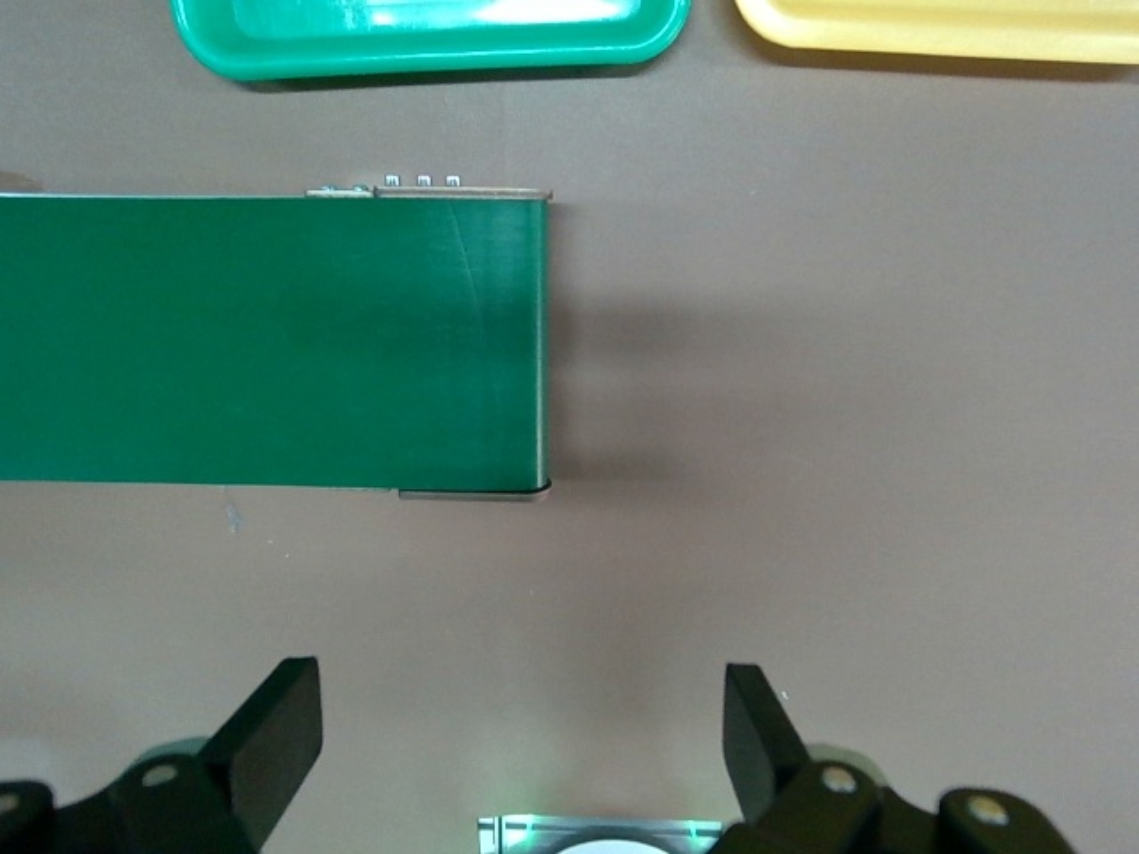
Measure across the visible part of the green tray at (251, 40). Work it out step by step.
Real size ≈ 24.2 cm
Edge pixels: (184, 40), (673, 40)
Apparent size = 673 − 184 = 489 px
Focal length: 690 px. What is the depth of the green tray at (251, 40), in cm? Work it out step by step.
Depth = focal length × real size ÷ apparent size = 690 × 24.2 ÷ 489 = 34.1 cm
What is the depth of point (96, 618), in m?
0.490
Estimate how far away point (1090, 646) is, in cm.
48.5
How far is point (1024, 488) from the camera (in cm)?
44.2
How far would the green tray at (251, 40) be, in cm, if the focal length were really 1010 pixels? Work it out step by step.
Depth = focal length × real size ÷ apparent size = 1010 × 24.2 ÷ 489 = 50.0 cm
